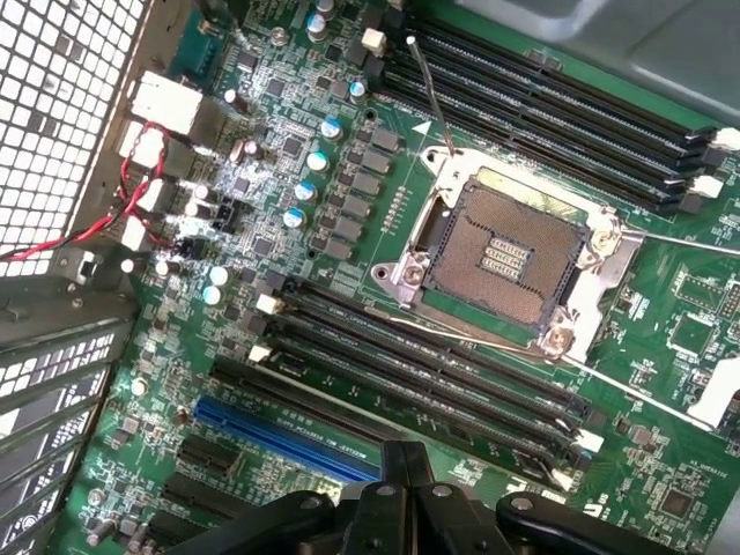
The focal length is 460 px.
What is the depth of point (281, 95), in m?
0.202
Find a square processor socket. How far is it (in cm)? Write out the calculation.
Position in the image: (504, 259)
Edge pixels: (446, 232), (567, 283)
Span in the image = √((567 - 446)² + (283 - 232)²) = 131 px
True span ≈ 5.9 cm
Depth = focal length · true span / span in the image = 460 · 5.9 / 131 = 20.7 cm
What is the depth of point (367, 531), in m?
0.085
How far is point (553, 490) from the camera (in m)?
0.181
